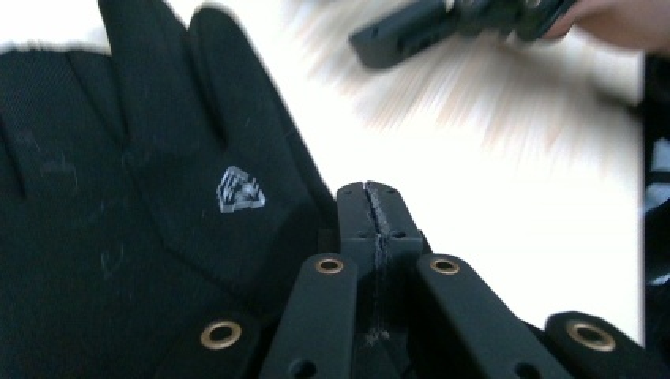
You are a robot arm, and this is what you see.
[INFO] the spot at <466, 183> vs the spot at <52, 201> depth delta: 8.2 cm
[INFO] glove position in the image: <158, 158>
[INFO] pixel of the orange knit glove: Not found
